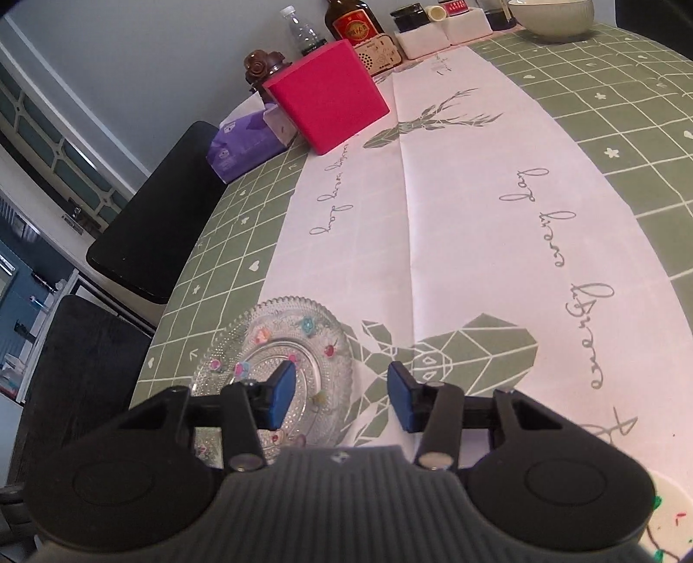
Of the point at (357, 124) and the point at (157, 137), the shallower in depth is the point at (357, 124).
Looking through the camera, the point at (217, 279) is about 34.4 centimetres away.
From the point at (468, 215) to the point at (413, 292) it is 6.8 centimetres.
